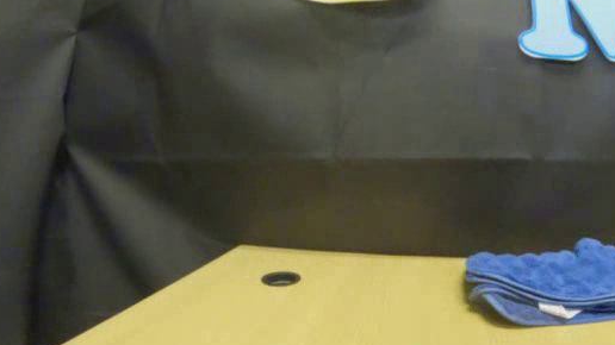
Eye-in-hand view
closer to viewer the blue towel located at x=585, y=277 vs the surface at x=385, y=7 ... the blue towel located at x=585, y=277
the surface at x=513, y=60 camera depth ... 21 in
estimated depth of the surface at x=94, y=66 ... 28 in
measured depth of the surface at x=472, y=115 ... 22 in
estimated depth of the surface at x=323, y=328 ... 15 in
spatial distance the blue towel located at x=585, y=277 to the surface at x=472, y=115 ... 13 in
